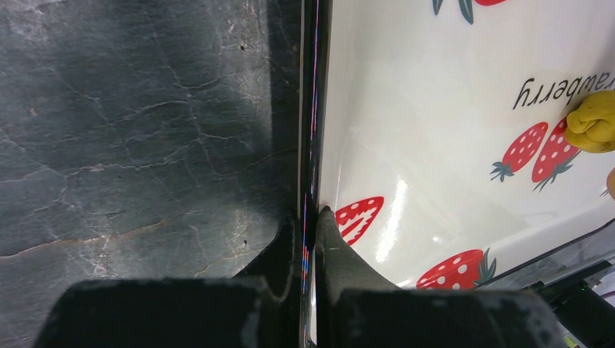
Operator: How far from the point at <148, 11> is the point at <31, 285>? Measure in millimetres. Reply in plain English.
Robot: The point at <31, 285> and the point at <148, 11> are 100 mm apart.
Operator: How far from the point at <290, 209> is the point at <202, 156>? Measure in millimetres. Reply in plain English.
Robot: The point at <202, 156> and the point at <290, 209> are 48 mm apart.
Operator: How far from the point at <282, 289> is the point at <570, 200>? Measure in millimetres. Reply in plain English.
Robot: The point at <570, 200> and the point at <282, 289> are 313 mm apart.
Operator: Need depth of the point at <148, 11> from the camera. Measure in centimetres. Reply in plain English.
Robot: The estimated depth of the point at <148, 11> from the camera is 8.7 cm.
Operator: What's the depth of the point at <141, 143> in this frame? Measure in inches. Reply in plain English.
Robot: The depth of the point at <141, 143> is 4.1 in.
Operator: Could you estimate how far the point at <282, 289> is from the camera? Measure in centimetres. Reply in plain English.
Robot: The point at <282, 289> has a depth from the camera of 6.9 cm.
